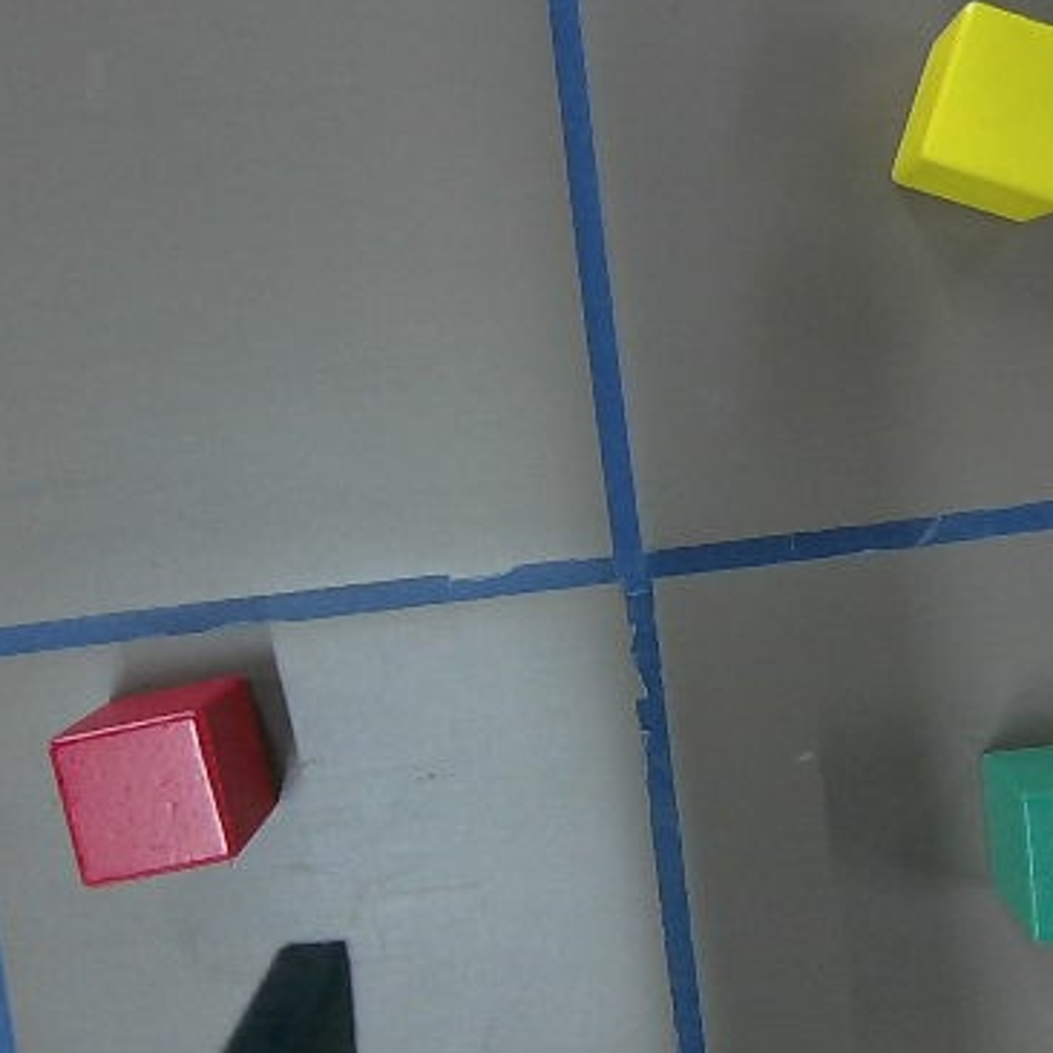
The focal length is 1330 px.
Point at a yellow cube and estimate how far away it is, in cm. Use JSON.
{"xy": [999, 133], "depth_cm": 39.9}
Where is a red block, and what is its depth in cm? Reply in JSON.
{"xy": [168, 789], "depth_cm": 40.7}
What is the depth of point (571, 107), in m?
0.443
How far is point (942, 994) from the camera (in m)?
0.471
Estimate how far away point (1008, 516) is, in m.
0.458
